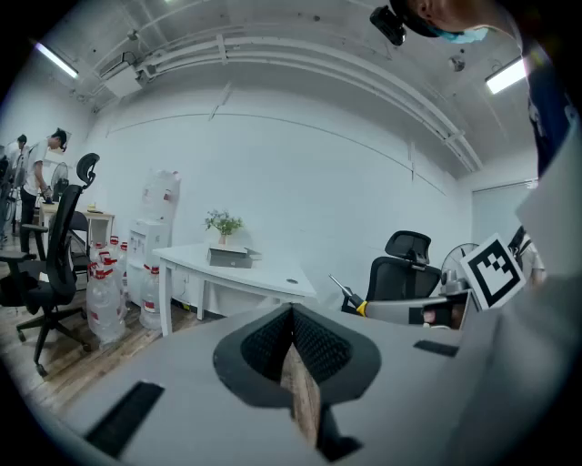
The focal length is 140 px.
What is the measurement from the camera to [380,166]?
51.25 inches

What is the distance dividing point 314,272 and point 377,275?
23.57 inches

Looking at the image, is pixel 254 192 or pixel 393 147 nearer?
pixel 254 192

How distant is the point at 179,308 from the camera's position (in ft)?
3.72

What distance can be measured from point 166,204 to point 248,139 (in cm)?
104.3

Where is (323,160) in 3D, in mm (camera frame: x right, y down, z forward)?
(319, -735, 1254)

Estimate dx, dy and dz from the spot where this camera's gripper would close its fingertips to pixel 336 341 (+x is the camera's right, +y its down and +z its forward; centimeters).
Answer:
(1.5, 0.1, -5.3)

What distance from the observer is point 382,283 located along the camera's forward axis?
2.459 feet

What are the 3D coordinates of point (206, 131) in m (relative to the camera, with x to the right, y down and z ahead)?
(-0.935, -1.142, 1.171)

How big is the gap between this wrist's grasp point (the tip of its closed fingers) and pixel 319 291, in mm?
1279

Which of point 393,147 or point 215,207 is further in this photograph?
point 393,147

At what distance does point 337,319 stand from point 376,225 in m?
1.50

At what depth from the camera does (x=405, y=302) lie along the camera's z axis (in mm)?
118

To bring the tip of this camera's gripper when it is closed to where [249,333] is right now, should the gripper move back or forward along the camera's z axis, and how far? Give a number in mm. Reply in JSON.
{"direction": "back", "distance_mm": 49}

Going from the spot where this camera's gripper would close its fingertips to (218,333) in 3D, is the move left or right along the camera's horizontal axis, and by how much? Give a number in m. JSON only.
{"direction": "left", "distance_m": 0.047}

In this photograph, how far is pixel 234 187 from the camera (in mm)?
1196

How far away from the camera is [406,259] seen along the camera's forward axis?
70.4cm

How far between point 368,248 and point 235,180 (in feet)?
4.83

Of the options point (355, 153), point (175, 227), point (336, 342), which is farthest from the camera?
point (355, 153)

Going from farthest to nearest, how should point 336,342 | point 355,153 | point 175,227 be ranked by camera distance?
point 355,153
point 175,227
point 336,342

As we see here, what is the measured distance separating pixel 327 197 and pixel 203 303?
1612 millimetres

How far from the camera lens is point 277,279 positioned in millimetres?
712

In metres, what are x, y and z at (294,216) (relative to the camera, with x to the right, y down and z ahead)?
(0.027, -0.165, 1.235)

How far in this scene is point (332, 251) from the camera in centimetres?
126.1

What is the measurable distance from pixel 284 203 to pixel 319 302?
1016 millimetres

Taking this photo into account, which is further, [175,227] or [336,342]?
[175,227]

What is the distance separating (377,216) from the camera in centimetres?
129.5
